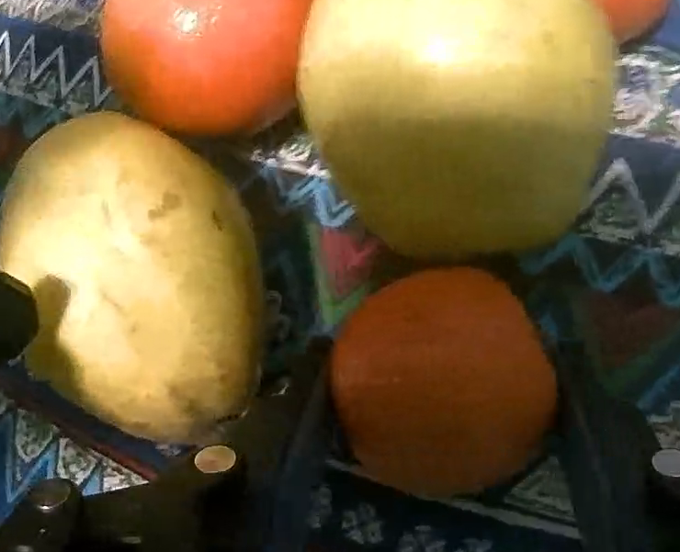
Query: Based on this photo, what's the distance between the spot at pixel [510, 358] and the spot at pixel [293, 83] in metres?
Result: 0.085
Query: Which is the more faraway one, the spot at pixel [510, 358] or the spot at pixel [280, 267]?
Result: spot at pixel [280, 267]
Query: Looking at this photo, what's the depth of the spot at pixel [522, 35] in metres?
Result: 0.086
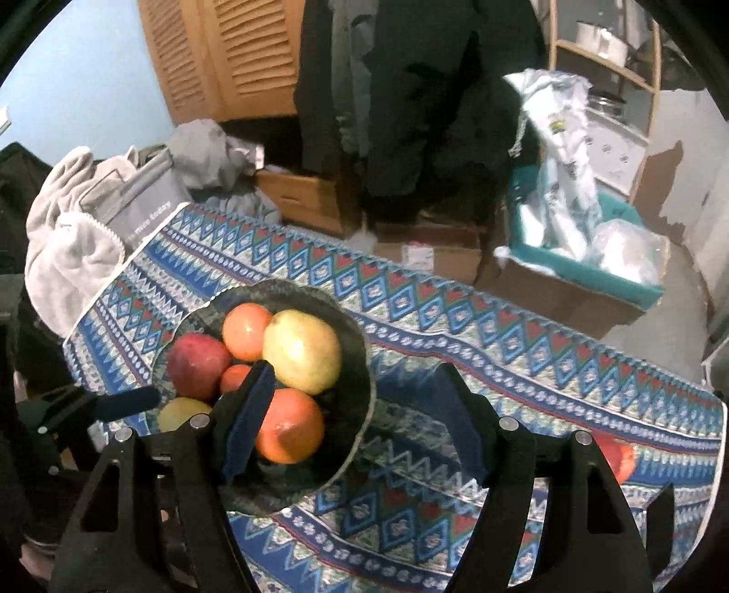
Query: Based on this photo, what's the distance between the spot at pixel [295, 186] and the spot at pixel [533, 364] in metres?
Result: 0.792
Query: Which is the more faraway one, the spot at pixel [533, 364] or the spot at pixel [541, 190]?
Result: spot at pixel [541, 190]
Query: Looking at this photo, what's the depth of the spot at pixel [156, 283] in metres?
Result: 0.384
